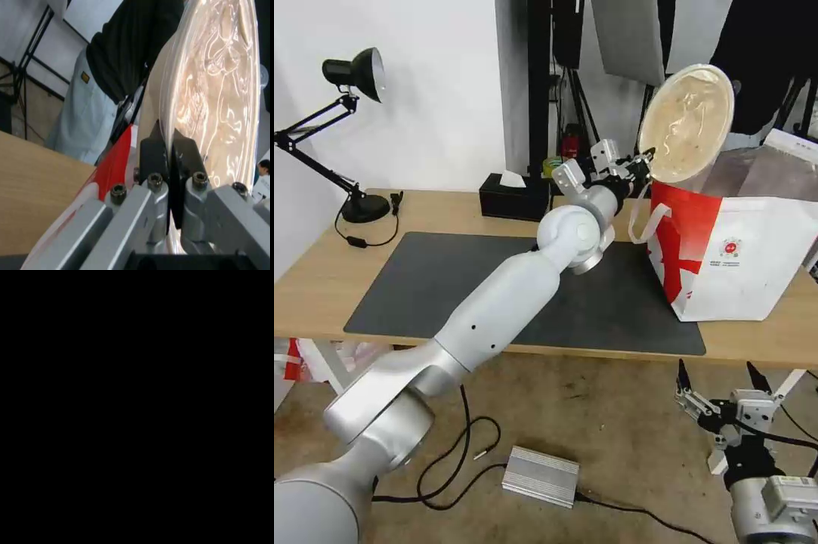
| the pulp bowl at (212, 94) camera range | 0.6 ft. |
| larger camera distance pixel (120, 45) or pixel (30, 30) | Pixel (30, 30). |
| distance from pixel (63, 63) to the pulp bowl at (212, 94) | 8.6 ft. |
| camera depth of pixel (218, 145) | 0.6 ft. |
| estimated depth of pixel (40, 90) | 8.7 ft. |
